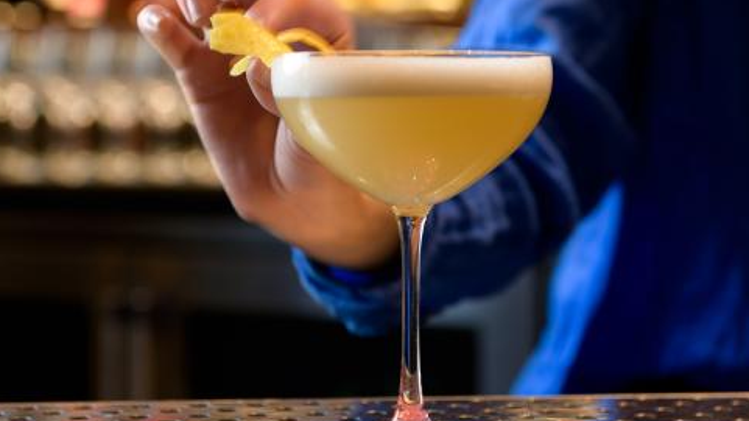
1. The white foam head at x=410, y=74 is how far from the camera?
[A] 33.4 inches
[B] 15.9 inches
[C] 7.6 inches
A
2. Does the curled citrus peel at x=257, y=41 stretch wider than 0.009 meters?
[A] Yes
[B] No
A
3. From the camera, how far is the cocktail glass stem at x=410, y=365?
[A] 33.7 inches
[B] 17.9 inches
A
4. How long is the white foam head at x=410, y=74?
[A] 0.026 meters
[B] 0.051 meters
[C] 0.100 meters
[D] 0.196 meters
C
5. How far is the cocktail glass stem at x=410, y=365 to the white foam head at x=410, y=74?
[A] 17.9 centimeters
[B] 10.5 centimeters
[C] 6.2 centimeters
B
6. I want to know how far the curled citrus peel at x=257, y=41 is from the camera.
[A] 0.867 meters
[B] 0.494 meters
A
